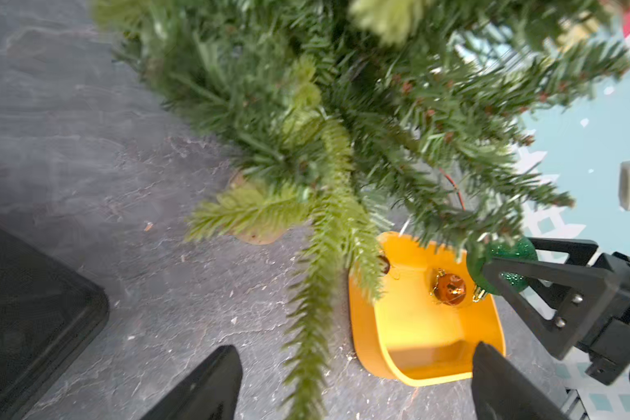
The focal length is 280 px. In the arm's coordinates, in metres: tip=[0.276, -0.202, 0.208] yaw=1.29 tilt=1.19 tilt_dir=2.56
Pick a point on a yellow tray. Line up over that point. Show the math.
Yellow tray: pixel (417, 338)
Going straight down, the gripper lands at: (210, 418)
Offset right in the image ≈ 0.250 m
Offset up in the image ≈ 0.097 m
Image right, in the arm's axes = (cos(yaw), sin(yaw)) = (cos(1.29), sin(1.29)) = (0.277, 0.961)
Image up, in the arm's axes = (-sin(yaw), cos(yaw)) = (-0.961, 0.277)
Move = offset right * image right + offset up * image up = 0.250 * (0.277, 0.961) + 0.097 * (-0.961, 0.277) = (-0.024, 0.267) m
New position = tip + move = (0.276, -0.202) + (-0.024, 0.267) = (0.252, 0.065) m
Length of the move = sqrt((-0.024)^2 + 0.267^2) = 0.268 m
Already lined up (within 0.02 m)? 0.268 >= 0.02, so no
